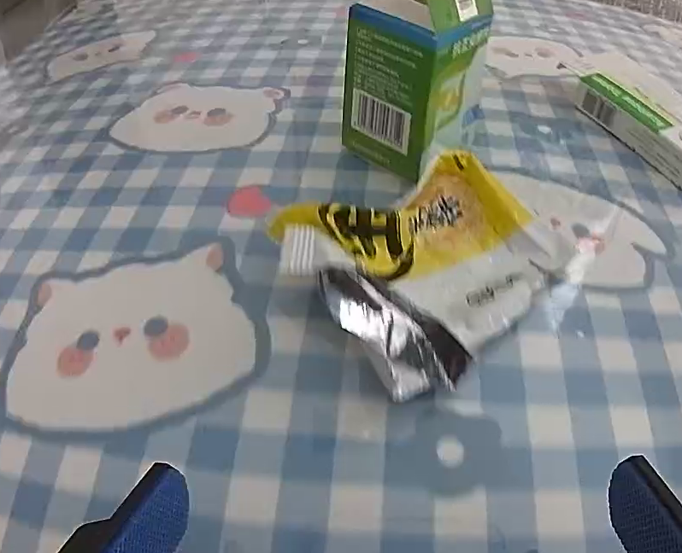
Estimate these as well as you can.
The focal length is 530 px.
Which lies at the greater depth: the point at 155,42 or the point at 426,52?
The point at 155,42.
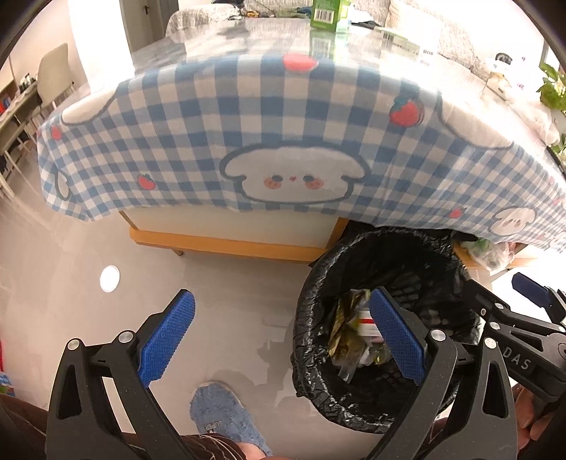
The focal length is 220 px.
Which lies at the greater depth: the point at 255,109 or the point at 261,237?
The point at 261,237.
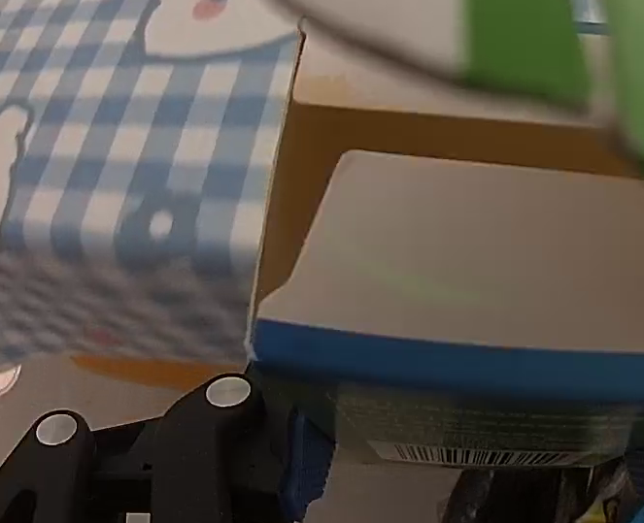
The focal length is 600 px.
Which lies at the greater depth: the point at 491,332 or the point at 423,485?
The point at 423,485.
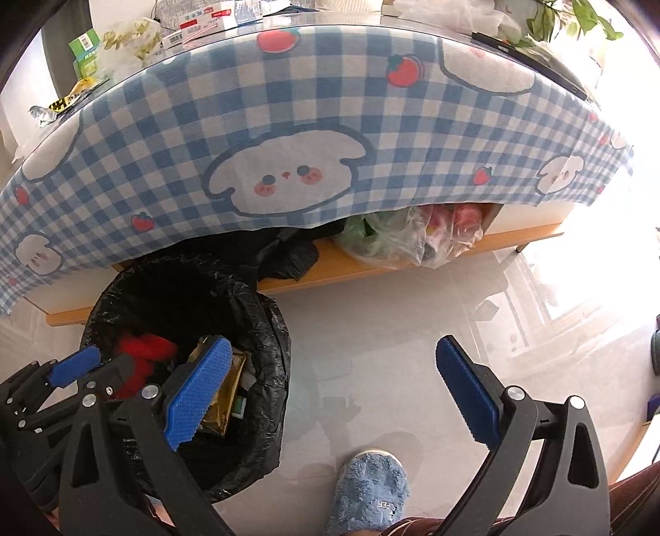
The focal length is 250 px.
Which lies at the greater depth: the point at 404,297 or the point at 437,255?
The point at 404,297.
